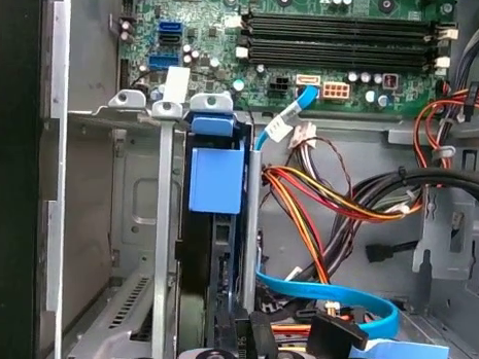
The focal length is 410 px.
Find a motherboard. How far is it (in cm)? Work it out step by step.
Pixel: (274, 8)
Edges: (122, 7), (453, 21)
Size in pixels = √((453 - 122)² + (21 - 7)²) = 331 px
Physical size ≈ 24.2 cm
Depth = focal length · physical size / size in pixels = 410 · 24.2 / 331 = 30.0 cm
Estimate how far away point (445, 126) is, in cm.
28.7
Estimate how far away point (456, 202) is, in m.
0.26
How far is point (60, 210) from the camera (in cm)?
16.0
